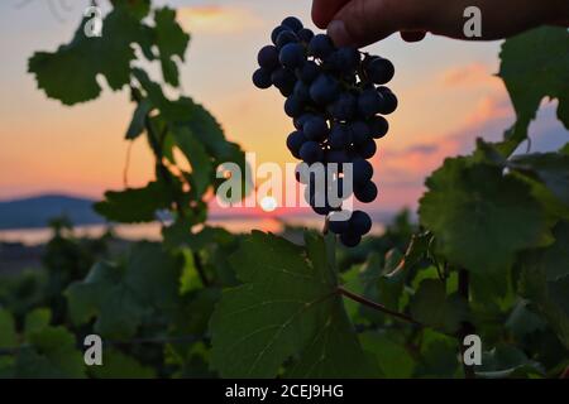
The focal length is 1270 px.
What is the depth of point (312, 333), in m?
0.74
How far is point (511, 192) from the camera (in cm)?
60.4
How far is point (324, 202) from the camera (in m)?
0.71
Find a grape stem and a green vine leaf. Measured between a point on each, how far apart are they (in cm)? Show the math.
Grape stem: at (378, 307), depth ~ 73.7 cm
Green vine leaf: at (285, 314), depth ~ 73.6 cm
Offset across the image ~ 5.5 cm
Depth offset = 73.7 - 73.6 = 0.1 cm
Straight-line distance = sqrt(offset across the image**2 + depth offset**2) = sqrt(5.5**2 + 0.1**2) = 5.5 cm
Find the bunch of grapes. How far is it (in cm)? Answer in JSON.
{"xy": [331, 110], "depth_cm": 70.3}
